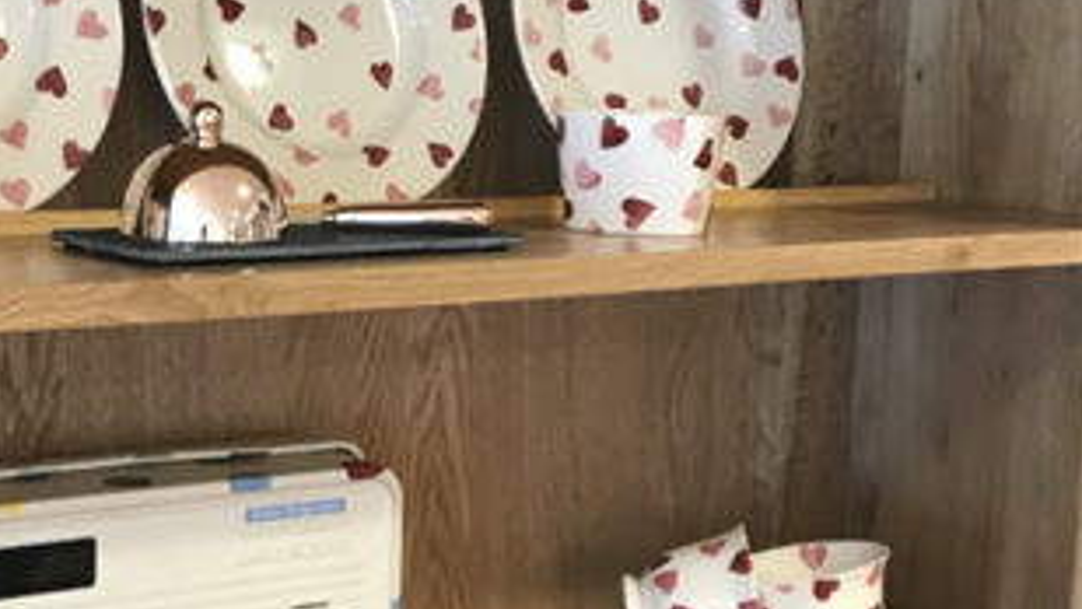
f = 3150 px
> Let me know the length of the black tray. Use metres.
0.22
